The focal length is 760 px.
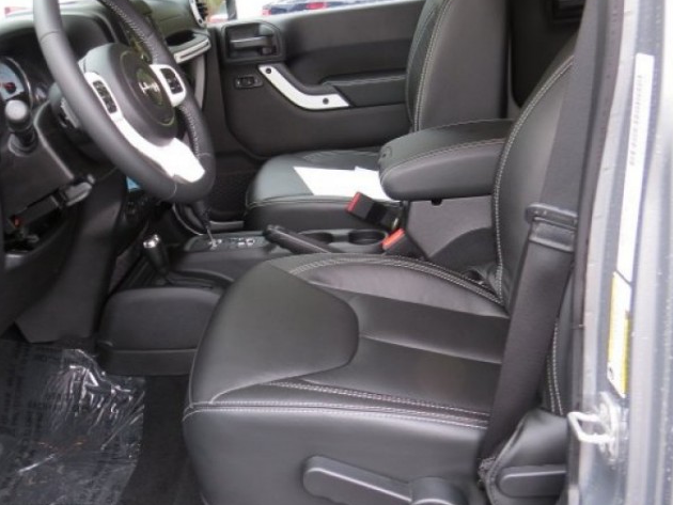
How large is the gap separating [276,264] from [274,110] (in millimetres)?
1465

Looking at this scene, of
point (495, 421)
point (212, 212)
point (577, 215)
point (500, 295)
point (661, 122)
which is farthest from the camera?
point (212, 212)

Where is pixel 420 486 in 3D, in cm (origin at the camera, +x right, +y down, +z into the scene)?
(11, 31, 104)

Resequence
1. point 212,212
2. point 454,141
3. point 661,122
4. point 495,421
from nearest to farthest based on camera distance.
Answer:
point 661,122 < point 495,421 < point 454,141 < point 212,212

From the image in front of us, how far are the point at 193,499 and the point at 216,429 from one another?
0.62 meters

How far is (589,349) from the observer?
783 mm

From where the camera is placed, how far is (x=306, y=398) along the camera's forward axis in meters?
1.05

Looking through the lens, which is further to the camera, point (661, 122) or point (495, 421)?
point (495, 421)

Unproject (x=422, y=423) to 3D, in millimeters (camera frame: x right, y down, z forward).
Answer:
(111, 222, 1027)

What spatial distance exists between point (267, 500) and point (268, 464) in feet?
0.20

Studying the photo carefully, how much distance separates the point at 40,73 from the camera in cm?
153

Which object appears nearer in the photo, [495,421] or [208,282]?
[495,421]

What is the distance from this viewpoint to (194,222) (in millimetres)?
2289

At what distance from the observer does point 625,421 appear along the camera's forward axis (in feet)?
2.32

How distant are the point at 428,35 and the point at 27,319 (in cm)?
126

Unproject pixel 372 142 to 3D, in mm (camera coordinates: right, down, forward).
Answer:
(130, -406, 2807)

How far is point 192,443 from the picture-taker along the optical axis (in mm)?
1091

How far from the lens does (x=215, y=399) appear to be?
107 cm

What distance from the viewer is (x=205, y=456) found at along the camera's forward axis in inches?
42.7

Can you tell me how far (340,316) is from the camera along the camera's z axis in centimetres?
124

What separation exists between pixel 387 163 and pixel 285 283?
455 mm

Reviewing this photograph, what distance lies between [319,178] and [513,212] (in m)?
0.96

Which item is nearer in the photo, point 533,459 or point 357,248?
point 533,459
